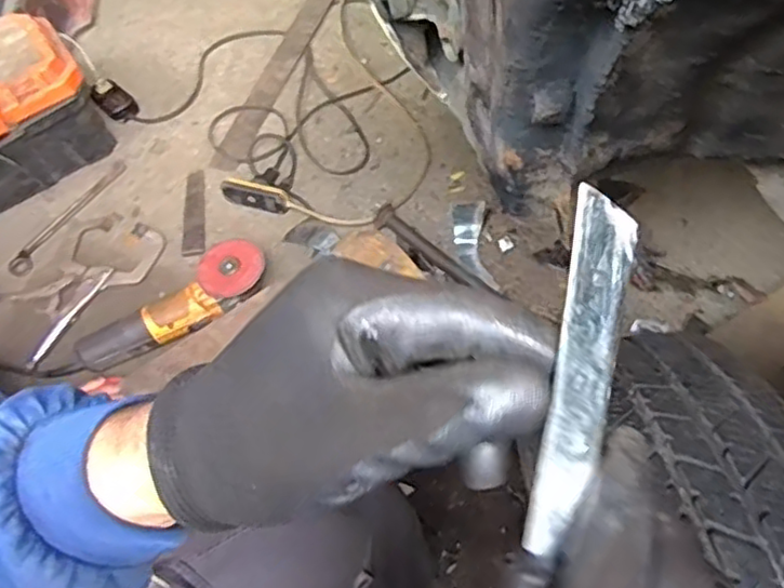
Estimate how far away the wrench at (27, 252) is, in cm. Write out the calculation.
Edges: (118, 161), (12, 274)
Real size across the line of sight: about 25.6 cm
Size in pixels = sqrt((118 - 12)^2 + (274 - 161)^2) = 155 px
Focal length: about 700 px
Distance = focal length * real size / size in pixels = 700 * 25.6 / 155 = 115.6 cm
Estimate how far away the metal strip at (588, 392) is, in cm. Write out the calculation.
Edges: (610, 199), (553, 554)
Real size across the line of sight: about 12.0 cm
Size in pixels = sqrt((610 - 553)^2 + (554 - 199)^2) = 360 px
Distance = focal length * real size / size in pixels = 700 * 12.0 / 360 = 23.3 cm
